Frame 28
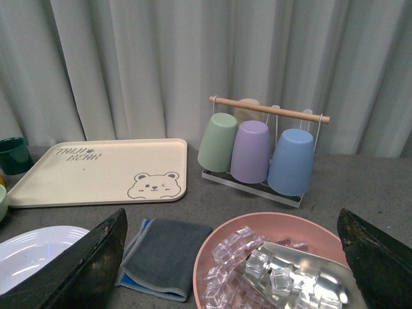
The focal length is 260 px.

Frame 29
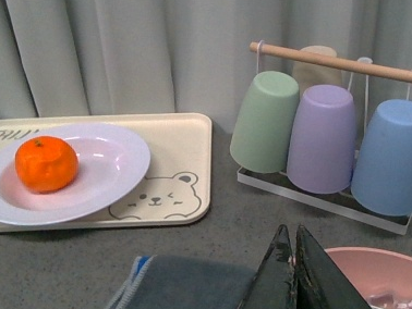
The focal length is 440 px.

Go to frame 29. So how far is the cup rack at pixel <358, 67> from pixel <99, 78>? 41.6 cm
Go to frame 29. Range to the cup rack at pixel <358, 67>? 48.7 cm
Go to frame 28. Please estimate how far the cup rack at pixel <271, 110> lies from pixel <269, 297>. 34.6 cm
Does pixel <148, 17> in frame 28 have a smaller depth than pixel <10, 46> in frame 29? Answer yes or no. Yes
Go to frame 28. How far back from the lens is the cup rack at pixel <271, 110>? 51.9 cm
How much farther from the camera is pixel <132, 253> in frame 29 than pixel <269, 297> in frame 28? 20.7 cm
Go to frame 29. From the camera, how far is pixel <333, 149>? 45.1 cm
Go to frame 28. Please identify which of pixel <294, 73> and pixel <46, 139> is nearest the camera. Pixel <294, 73>
